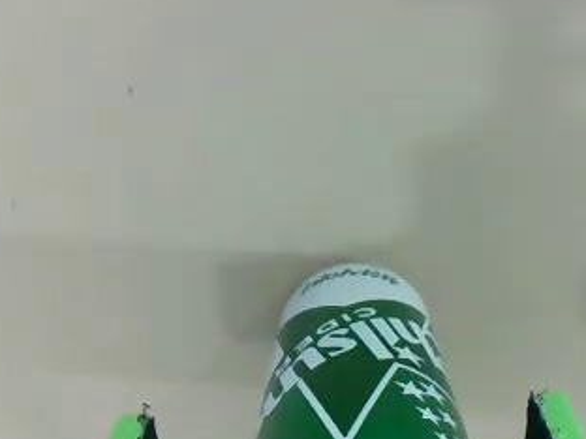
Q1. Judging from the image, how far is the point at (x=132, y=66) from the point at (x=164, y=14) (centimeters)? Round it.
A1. 2cm

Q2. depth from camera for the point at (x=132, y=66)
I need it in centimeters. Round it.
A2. 22cm

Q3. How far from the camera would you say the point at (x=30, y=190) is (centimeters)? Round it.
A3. 24cm

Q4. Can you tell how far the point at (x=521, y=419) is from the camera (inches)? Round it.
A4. 9in

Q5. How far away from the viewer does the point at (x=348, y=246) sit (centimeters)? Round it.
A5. 23cm

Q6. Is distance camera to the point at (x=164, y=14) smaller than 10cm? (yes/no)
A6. No

